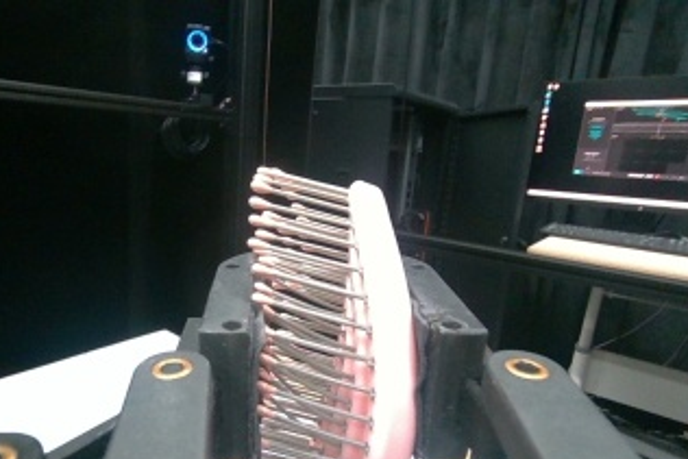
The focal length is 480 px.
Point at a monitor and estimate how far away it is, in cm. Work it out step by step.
Location: (639, 144)
Edges: (634, 79), (634, 207)
Size in pixels = 207 − 79 = 128 px
Actual size ≈ 34.8 cm
Depth = focal length × actual size ÷ size in pixels = 480 × 34.8 ÷ 128 = 130.5 cm
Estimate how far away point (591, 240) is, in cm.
128.2
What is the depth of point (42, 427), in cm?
45.2
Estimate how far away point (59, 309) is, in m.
1.287
